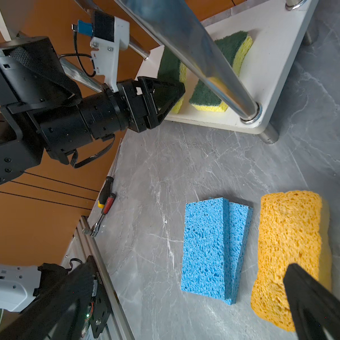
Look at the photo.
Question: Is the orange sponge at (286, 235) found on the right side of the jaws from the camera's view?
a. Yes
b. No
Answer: a. Yes

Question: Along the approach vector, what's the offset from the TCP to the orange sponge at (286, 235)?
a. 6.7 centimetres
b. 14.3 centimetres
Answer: a. 6.7 centimetres

